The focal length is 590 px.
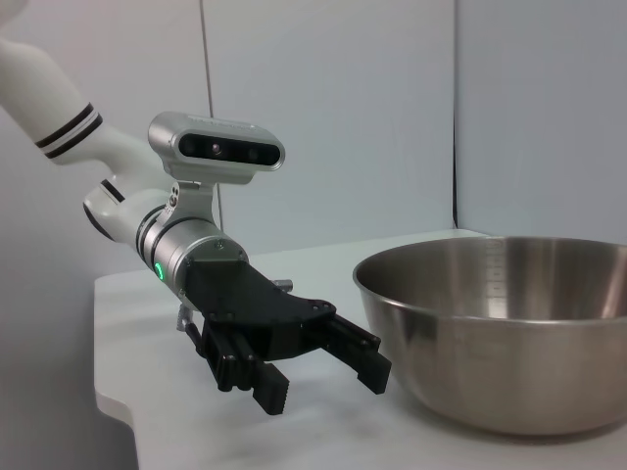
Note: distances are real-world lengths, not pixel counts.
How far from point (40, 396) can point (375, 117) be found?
25.93 inches

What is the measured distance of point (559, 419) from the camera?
403mm

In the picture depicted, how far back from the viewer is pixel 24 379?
0.847 metres

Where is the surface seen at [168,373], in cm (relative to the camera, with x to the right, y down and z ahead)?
(-14.1, 12.8, 55.5)

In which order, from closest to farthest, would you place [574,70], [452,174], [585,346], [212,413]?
[585,346]
[212,413]
[574,70]
[452,174]

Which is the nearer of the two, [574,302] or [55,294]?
[574,302]

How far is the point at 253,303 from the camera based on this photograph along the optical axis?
1.302ft

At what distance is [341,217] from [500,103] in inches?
11.95

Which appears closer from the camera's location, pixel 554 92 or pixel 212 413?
pixel 212 413

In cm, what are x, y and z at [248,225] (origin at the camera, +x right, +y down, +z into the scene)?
(-11.2, -1.7, 92.4)

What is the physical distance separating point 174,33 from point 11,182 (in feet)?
0.980

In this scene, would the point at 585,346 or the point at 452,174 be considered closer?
the point at 585,346

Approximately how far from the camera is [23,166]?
2.613 ft

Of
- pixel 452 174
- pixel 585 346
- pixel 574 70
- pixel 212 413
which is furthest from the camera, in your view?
pixel 452 174

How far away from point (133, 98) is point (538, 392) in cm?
66.5

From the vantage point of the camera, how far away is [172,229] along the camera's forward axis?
47.1 cm

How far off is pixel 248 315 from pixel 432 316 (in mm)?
124

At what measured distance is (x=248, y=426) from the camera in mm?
460

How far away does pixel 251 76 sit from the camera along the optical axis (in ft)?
2.894

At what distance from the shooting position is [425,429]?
44.6 centimetres

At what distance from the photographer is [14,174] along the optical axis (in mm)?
794

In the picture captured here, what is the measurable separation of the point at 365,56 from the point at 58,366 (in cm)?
65.7

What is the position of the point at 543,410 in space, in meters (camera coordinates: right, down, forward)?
(0.149, 0.117, 0.400)
